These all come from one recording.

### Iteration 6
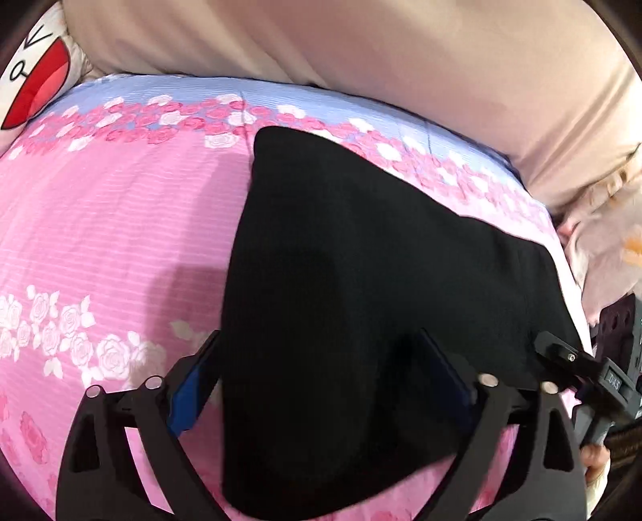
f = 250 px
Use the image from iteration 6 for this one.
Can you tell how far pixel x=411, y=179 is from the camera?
I'd estimate 27.2 centimeters.

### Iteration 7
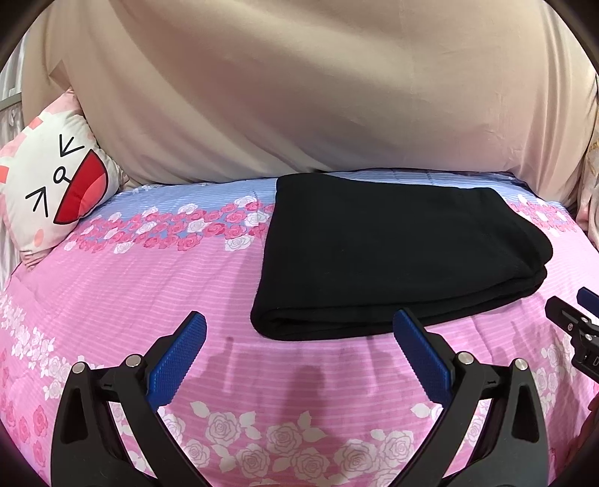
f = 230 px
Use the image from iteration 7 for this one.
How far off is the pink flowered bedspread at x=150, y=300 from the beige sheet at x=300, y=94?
My estimate is 29.9 centimeters.
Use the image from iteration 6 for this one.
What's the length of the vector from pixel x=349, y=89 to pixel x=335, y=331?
Roughly 37.2 centimeters in a straight line.
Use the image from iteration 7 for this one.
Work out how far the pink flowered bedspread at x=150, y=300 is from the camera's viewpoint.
18.6 centimeters.
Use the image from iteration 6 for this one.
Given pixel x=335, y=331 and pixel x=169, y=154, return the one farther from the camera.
I think pixel x=169, y=154.
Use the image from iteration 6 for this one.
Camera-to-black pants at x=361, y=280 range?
Approximately 13.2 centimeters.
